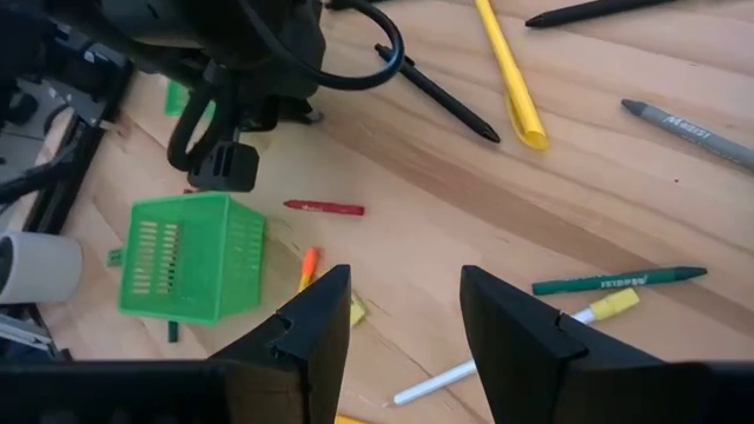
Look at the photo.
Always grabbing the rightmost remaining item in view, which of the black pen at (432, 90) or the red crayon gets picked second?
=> The red crayon.
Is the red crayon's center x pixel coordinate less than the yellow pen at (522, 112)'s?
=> Yes.
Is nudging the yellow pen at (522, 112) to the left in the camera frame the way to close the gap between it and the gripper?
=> Yes.
